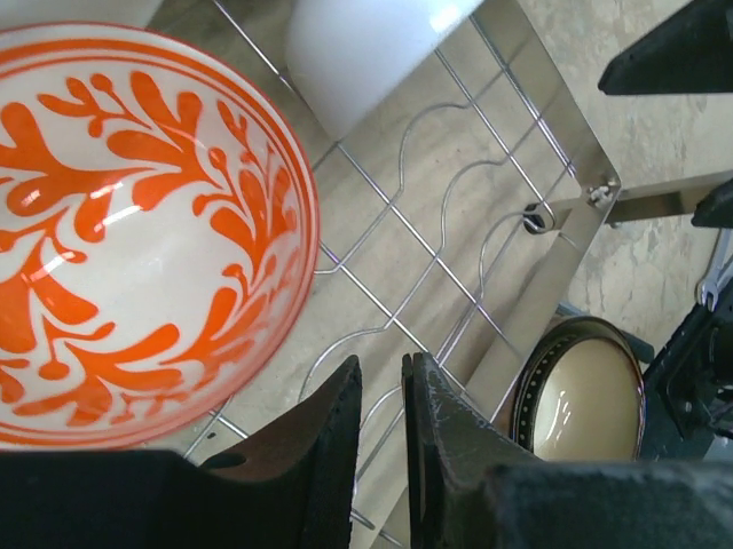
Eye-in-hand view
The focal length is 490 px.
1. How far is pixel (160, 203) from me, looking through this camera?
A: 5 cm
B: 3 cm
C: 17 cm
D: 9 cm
C
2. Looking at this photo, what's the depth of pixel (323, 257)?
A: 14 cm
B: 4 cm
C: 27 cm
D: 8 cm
C
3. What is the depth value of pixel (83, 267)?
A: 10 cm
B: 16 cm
B
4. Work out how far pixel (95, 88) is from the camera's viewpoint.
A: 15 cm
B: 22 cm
A
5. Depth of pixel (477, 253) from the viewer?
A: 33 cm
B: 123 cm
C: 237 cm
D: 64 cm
A
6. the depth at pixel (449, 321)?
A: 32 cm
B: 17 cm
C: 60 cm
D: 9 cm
A
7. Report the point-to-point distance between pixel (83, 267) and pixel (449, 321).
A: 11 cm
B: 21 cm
B
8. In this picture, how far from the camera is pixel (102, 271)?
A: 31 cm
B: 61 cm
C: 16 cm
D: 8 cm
C
